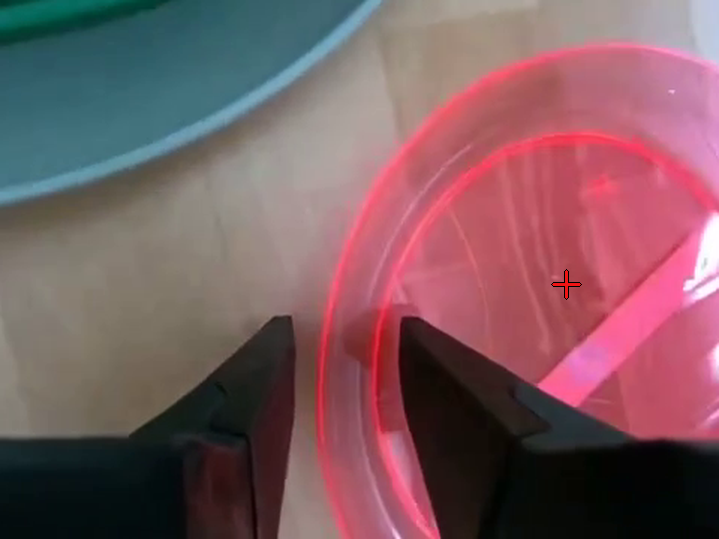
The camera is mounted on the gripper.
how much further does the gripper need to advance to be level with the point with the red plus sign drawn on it Roughly 2.4 cm ahead of the tips.
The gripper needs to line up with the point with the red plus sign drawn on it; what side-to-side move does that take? Should be 6.2 cm to the right.
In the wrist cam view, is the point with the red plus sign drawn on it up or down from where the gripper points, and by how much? Looks like 0.6 cm up.
